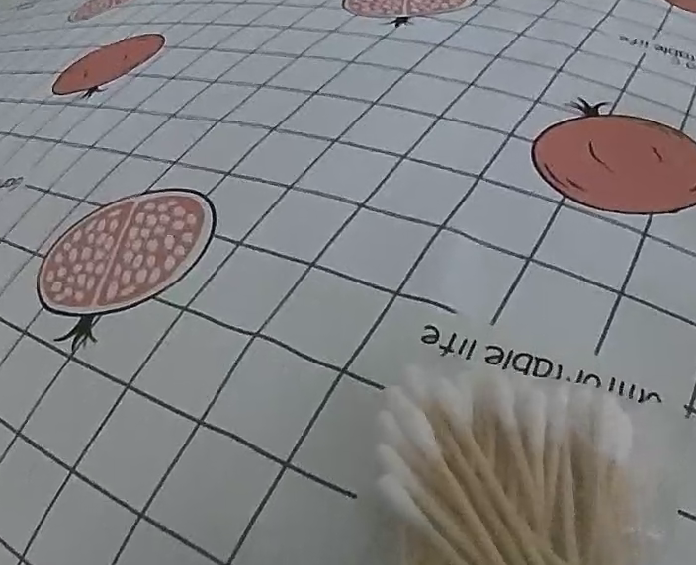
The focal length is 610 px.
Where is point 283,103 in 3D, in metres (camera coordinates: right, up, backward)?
(-0.030, 0.078, -0.255)

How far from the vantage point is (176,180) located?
23.1 cm

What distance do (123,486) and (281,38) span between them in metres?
0.24

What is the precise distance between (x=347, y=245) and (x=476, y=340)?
0.175ft

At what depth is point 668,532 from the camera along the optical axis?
4.62 inches

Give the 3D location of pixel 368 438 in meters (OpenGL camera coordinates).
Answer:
(0.005, -0.038, -0.146)

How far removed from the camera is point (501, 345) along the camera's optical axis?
0.16 m

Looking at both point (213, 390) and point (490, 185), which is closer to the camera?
point (213, 390)

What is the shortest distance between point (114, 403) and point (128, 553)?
0.05m

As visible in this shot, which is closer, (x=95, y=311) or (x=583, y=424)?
(x=583, y=424)

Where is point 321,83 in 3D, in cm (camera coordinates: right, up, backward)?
(-1.5, 9.0, -26.3)

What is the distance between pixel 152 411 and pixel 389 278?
0.08 m

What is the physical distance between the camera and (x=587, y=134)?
0.22 m

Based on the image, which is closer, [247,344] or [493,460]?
[493,460]

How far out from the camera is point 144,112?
27.6 centimetres

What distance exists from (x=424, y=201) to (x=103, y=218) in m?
0.12

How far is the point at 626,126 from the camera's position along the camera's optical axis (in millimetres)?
220

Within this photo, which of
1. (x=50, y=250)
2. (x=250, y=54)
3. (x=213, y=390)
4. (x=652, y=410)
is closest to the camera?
(x=652, y=410)

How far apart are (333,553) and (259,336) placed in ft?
0.22

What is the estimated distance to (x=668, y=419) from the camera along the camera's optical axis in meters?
0.14

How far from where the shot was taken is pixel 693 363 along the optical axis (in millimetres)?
147

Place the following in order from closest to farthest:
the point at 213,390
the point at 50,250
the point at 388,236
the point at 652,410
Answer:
the point at 652,410 → the point at 213,390 → the point at 388,236 → the point at 50,250

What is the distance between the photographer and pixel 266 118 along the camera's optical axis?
0.819 feet
